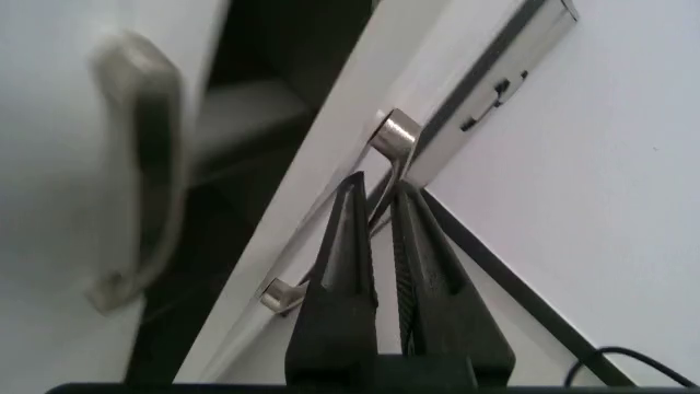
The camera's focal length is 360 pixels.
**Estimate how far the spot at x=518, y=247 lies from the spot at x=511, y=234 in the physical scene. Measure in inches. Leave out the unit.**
1.4

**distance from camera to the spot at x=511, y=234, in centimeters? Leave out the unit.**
75.5

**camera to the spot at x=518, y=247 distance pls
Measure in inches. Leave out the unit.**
30.0

